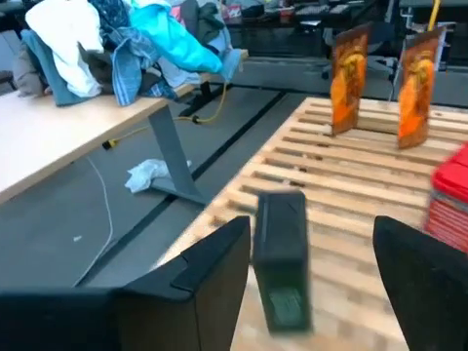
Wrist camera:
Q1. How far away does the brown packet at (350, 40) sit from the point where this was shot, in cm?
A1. Approximately 35.0 centimeters.

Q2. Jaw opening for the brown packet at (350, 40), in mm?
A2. Approximately 41 millimeters.

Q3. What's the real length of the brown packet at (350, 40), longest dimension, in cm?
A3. Approximately 11.9 centimeters.

